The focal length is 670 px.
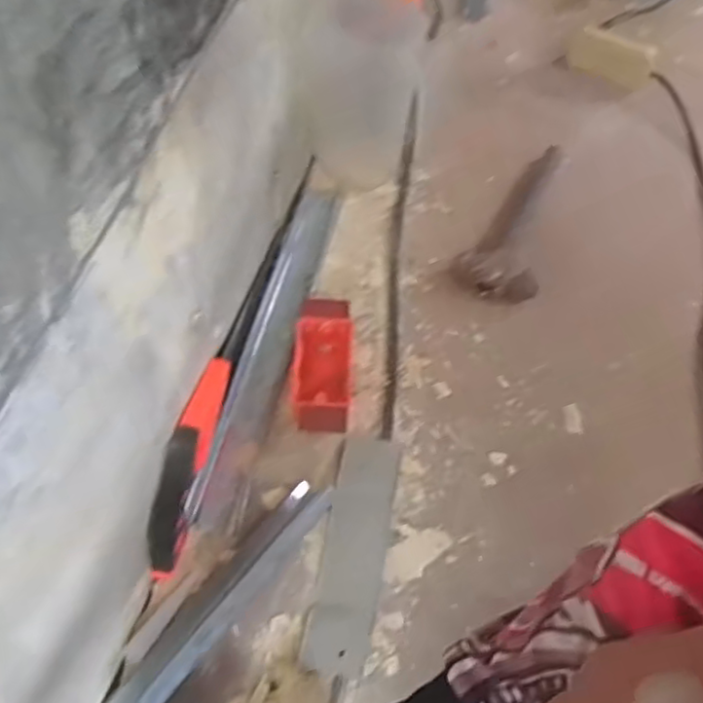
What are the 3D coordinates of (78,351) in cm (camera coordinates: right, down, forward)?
(-16.6, 0.0, 39.9)

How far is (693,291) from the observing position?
78.4cm

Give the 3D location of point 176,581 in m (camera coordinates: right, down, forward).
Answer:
(-0.158, 0.209, 0.596)

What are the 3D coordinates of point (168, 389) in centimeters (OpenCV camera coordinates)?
(-15.1, 3.2, 54.7)

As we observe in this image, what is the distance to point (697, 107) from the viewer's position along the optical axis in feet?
3.05

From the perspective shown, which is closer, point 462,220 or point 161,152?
point 161,152

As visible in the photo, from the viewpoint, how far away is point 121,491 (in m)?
0.49

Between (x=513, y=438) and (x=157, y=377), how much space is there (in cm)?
36.0

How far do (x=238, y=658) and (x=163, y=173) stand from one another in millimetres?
398

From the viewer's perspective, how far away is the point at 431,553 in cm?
61.2

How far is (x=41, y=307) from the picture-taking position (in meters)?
0.36

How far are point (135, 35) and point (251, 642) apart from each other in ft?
1.55

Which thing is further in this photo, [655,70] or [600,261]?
[655,70]

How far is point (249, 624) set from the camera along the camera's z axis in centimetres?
57.3

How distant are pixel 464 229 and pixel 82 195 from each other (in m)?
0.55

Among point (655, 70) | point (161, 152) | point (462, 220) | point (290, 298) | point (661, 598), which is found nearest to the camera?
point (661, 598)

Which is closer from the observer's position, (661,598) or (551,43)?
(661,598)

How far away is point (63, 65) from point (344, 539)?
440mm

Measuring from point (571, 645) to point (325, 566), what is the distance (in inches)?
13.32

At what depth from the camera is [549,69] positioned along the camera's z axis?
99.4 centimetres

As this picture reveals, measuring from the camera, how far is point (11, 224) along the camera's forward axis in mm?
320

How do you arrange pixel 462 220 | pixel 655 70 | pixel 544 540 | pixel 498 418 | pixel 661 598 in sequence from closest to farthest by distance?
pixel 661 598 < pixel 544 540 < pixel 498 418 < pixel 462 220 < pixel 655 70

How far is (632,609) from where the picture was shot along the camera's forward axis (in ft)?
0.93
